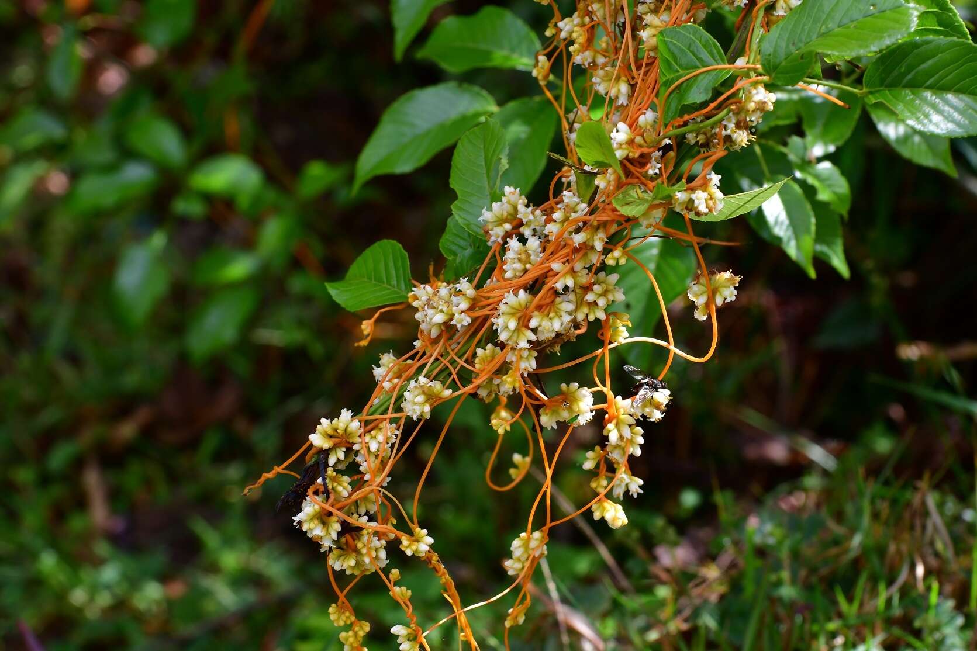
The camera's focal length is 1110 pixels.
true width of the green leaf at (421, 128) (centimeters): 2.5
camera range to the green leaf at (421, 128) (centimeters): 41.4
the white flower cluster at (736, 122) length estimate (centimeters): 2.6
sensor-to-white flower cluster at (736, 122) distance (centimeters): 31.9
